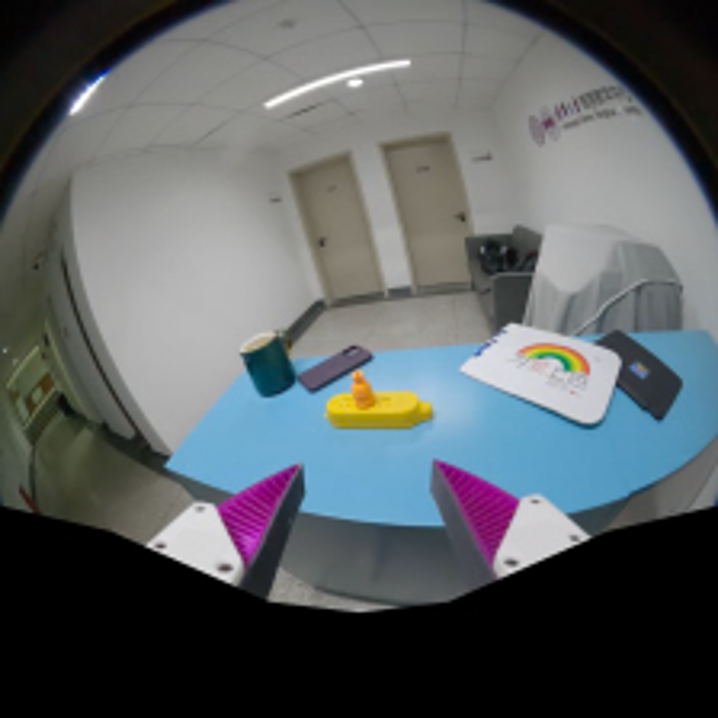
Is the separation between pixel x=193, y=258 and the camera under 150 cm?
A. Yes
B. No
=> B
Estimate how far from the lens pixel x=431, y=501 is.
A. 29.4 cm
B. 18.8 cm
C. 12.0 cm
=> A
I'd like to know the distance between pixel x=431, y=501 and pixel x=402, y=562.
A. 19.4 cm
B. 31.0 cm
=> A
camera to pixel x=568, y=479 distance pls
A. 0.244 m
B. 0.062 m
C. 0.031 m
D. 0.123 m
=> A
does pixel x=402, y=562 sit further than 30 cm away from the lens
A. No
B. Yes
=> B
